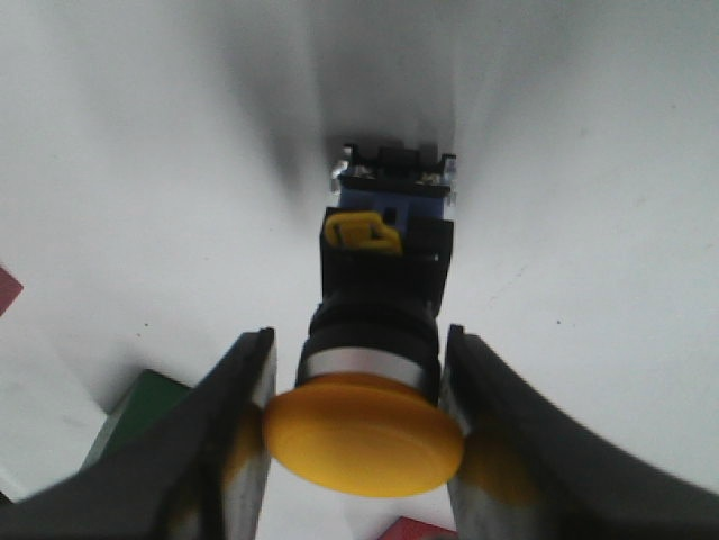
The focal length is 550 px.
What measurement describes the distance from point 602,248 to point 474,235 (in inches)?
1.37

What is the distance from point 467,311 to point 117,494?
0.13 metres

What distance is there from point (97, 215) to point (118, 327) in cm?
5.5

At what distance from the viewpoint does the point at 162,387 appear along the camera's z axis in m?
0.22

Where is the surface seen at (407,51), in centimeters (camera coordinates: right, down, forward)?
(1.1, -4.4, 12.6)

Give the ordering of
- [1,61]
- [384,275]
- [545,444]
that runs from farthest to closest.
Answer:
[1,61]
[384,275]
[545,444]

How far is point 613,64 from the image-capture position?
0.12m

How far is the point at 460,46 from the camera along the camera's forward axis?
0.406 feet

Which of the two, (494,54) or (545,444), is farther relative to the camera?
(494,54)

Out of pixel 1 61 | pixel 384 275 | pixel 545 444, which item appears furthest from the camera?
pixel 1 61

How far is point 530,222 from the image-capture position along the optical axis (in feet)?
0.50

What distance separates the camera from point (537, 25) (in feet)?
0.39

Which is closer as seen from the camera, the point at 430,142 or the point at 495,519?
the point at 495,519

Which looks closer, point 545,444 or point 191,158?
point 545,444

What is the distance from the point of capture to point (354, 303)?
0.11 metres

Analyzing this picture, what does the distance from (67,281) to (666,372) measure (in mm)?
206

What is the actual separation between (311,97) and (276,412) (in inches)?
3.01

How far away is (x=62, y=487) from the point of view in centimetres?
6.4

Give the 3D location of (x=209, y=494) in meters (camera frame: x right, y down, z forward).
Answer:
(-0.020, 0.033, 0.073)

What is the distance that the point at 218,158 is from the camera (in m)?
0.15

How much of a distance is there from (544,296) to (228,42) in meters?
0.11

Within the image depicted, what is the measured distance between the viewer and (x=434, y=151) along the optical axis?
0.14 meters

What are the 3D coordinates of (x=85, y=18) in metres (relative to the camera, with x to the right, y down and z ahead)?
(-0.065, -0.054, 0.132)
